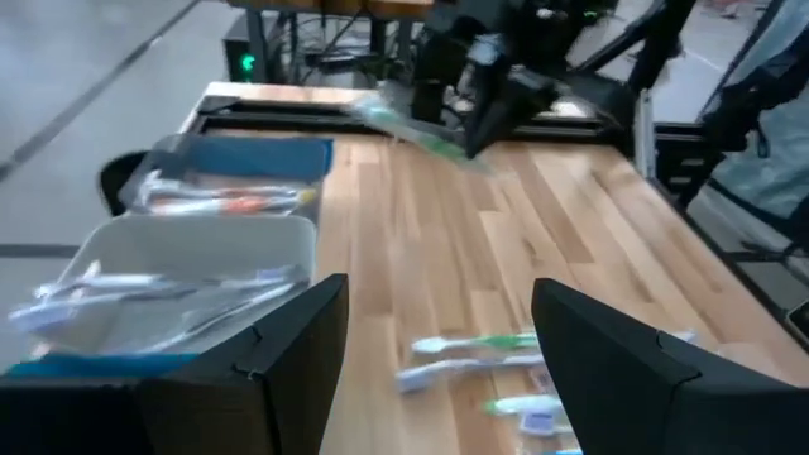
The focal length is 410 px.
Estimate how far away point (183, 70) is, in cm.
292.0
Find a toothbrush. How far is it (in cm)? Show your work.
Location: (417, 378)
Endpoints: (397, 382), (526, 355)
Size in the image = sqrt((526 - 397)^2 + (382 - 355)^2) = 132 px
True size ≈ 13.1 cm
Depth = focal length * true size / size in the image = 410 * 13.1 / 132 = 40.7 cm
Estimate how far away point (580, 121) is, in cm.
78.8
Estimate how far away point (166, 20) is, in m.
3.652
